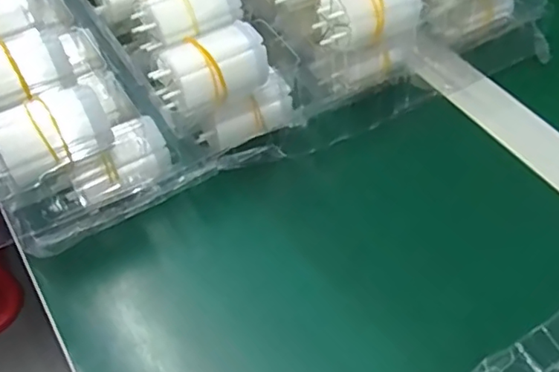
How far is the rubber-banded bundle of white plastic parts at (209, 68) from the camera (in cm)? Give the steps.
Edges: (157, 93), (264, 44)
Physical size ≈ 6.5 cm
Size in the image = √((264 - 157)² + (93 - 44)²) = 118 px
Focal length ≈ 560 px
Depth = focal length · physical size / size in the image = 560 · 6.5 / 118 = 30.8 cm
